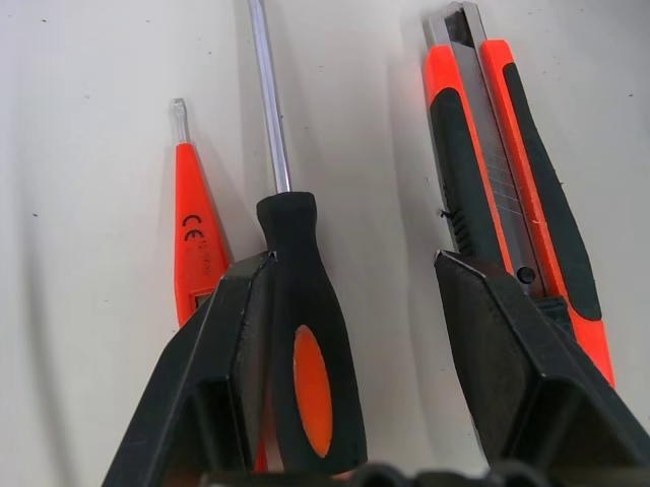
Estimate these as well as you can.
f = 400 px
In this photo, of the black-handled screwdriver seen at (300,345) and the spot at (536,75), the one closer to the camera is the black-handled screwdriver seen at (300,345).
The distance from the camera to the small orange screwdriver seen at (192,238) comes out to 4 inches.
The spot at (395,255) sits 5 inches from the camera.
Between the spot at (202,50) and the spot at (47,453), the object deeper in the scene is the spot at (202,50).
